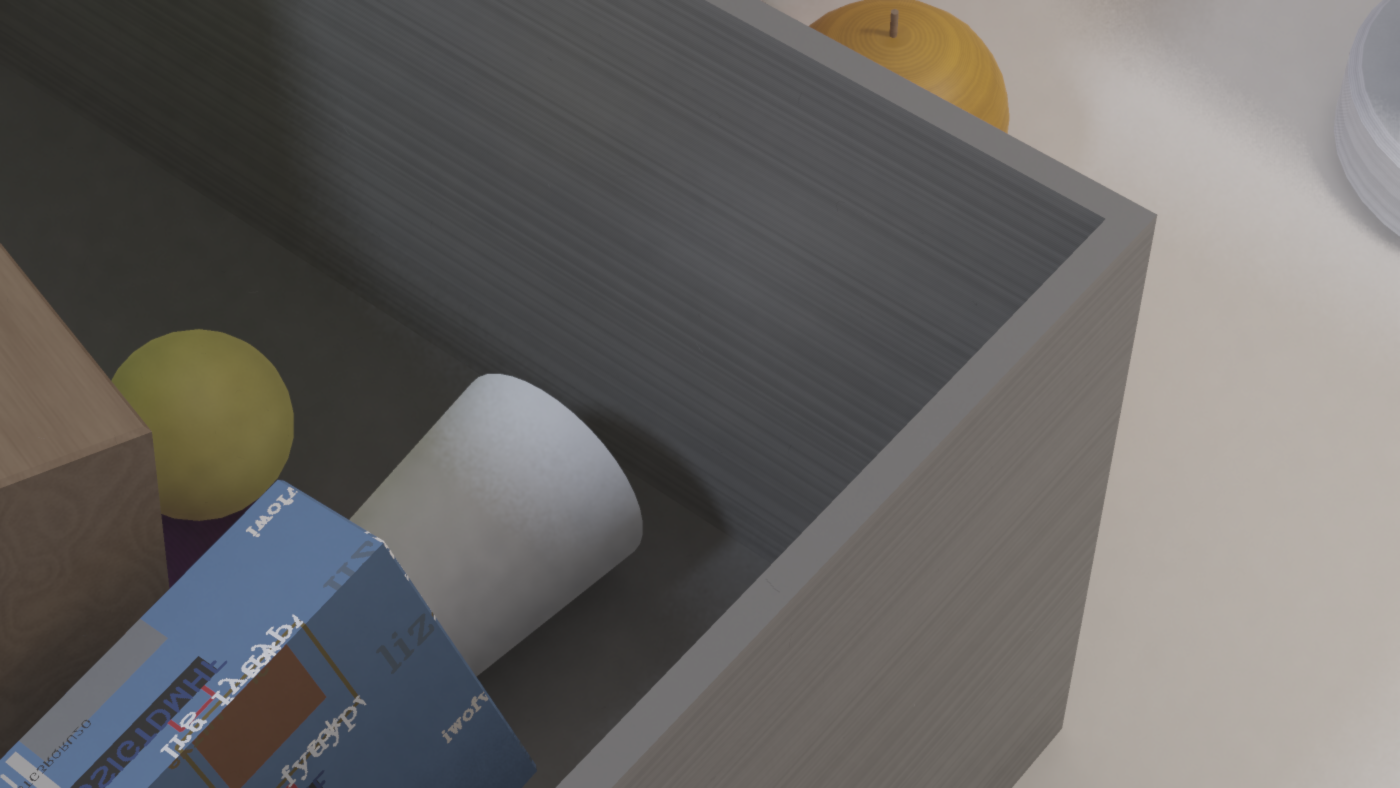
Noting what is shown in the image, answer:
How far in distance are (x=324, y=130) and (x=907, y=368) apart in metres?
0.227

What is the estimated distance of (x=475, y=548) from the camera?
73.2 cm

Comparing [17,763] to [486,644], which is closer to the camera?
[17,763]

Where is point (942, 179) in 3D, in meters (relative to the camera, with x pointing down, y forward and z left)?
(-0.051, 0.626, -0.058)

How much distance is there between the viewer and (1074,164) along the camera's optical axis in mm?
912

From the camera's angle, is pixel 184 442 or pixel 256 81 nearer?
pixel 184 442

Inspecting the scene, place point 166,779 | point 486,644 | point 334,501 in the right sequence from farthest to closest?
point 334,501 → point 486,644 → point 166,779

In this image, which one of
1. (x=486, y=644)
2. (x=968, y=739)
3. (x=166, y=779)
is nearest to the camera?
(x=166, y=779)

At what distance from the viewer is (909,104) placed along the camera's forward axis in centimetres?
62.0

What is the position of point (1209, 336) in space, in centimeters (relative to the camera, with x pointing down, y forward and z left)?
(-1.9, 86.2, -16.8)

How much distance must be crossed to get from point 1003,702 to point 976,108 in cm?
22.6

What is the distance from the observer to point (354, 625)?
0.552m

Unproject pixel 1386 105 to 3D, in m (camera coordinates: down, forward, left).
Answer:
(-0.097, 0.879, -0.231)

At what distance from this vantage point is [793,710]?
22.29 inches

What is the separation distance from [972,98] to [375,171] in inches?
7.60

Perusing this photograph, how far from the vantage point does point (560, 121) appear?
0.722 meters

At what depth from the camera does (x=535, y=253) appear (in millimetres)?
777

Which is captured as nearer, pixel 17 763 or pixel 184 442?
pixel 17 763

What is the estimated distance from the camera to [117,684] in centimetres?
54.8

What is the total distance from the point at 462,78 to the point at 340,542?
0.731 ft

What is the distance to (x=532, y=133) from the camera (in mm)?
735

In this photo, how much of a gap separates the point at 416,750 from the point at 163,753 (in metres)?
0.067

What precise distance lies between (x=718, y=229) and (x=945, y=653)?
13.8 centimetres
